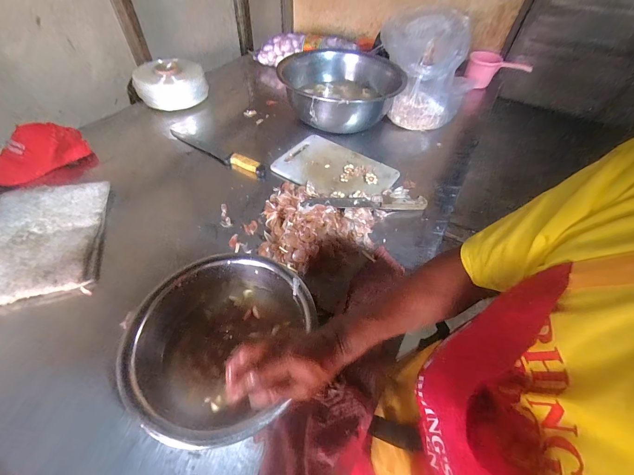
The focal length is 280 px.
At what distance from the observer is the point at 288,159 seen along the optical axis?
884mm

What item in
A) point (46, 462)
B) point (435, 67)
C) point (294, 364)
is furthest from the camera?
point (435, 67)

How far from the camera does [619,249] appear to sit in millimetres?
194

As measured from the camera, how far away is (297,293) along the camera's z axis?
1.590ft

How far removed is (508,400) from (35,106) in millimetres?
1349

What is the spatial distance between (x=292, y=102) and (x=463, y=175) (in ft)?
1.998

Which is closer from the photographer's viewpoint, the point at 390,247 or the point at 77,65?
the point at 390,247

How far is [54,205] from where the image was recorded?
683mm

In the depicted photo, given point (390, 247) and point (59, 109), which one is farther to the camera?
point (59, 109)

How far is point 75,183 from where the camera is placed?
29.02 inches

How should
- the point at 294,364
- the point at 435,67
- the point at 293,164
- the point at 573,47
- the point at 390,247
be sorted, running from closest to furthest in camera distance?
the point at 294,364 → the point at 390,247 → the point at 293,164 → the point at 435,67 → the point at 573,47

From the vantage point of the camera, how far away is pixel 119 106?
108.6 cm

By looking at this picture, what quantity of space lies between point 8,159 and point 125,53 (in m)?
0.557

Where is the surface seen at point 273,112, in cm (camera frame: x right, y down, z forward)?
(-16.9, -48.5, 106.5)

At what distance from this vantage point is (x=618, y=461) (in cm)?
15.8

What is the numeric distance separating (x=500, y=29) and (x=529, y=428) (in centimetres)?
169.9

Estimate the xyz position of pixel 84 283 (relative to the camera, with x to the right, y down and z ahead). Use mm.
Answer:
(-479, 95, 568)

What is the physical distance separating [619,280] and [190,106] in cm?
119.9

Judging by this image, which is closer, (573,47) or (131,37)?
(131,37)

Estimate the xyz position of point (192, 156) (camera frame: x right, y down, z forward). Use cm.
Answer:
(-40.2, -26.4, 89.3)

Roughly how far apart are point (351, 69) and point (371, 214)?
0.720 meters

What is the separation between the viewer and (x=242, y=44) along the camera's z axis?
4.748 ft

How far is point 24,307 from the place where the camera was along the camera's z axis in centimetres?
55.5
